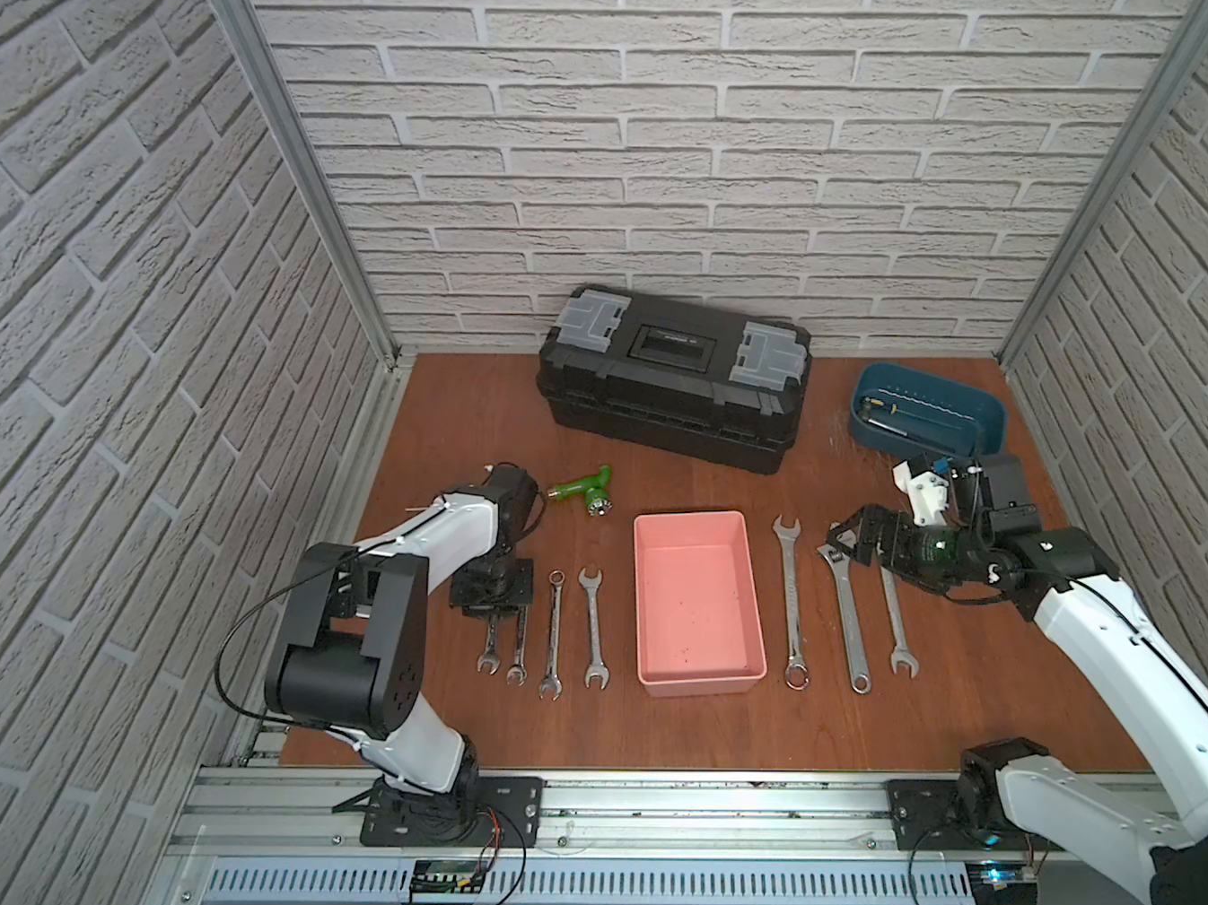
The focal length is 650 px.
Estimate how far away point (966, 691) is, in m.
0.854
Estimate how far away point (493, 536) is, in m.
0.677
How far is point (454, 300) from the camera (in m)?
1.177
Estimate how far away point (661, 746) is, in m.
0.805
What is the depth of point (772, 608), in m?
0.905
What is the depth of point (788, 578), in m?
0.942
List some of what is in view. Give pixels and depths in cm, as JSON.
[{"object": "black plastic toolbox", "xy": [619, 367], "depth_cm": 97.2}]
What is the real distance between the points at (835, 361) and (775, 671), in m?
0.600
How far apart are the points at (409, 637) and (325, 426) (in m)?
0.693
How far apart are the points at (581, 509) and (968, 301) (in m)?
0.788
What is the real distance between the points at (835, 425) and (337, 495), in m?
0.851
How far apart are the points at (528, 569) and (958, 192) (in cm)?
85.7
